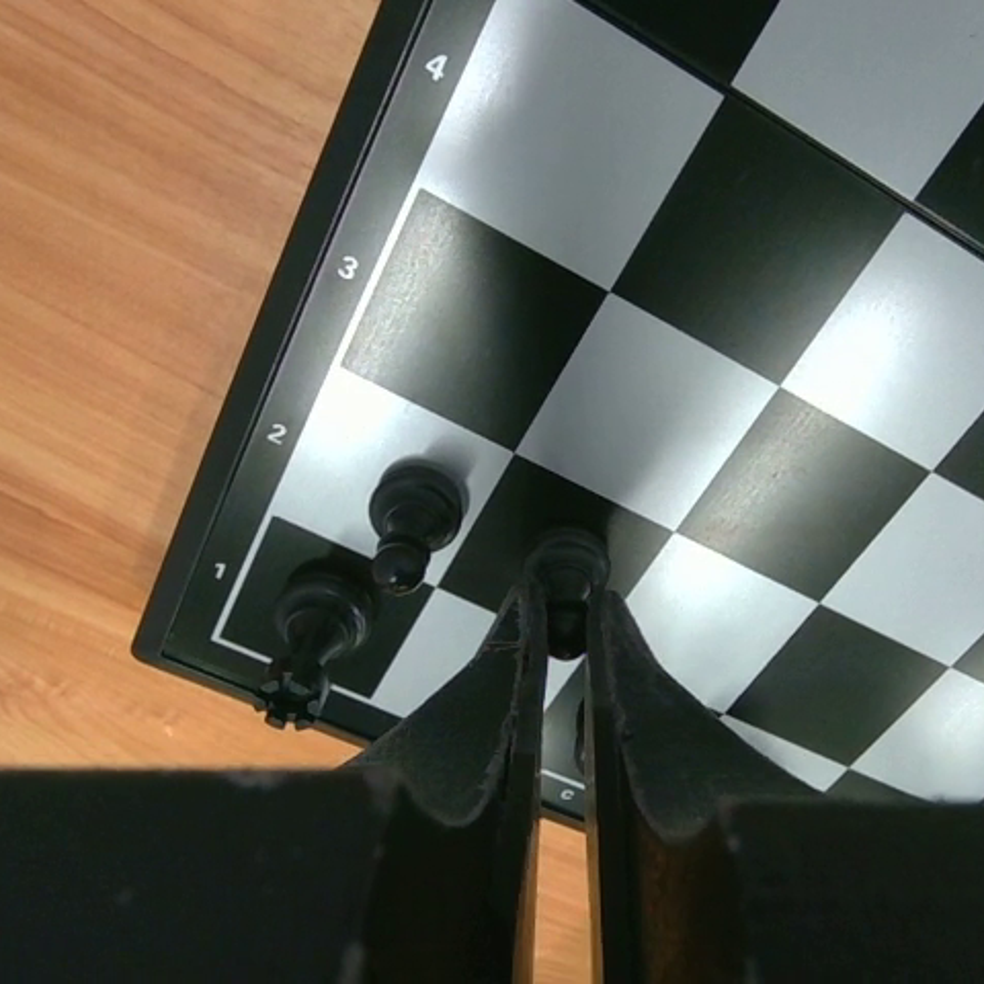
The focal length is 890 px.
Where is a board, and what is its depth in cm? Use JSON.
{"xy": [894, 302], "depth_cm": 13.5}
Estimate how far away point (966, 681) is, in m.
0.173
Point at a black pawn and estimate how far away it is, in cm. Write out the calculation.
Location: (417, 507)
Edge pixels: (369, 500), (441, 548)
Size in the image = sqrt((441 - 369)^2 + (548 - 500)^2) = 87 px
Real size: about 1.4 cm
Depth = focal length * real size / size in the image = 890 * 1.4 / 87 = 14.3 cm
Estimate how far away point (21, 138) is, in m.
0.139
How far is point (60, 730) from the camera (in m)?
0.204
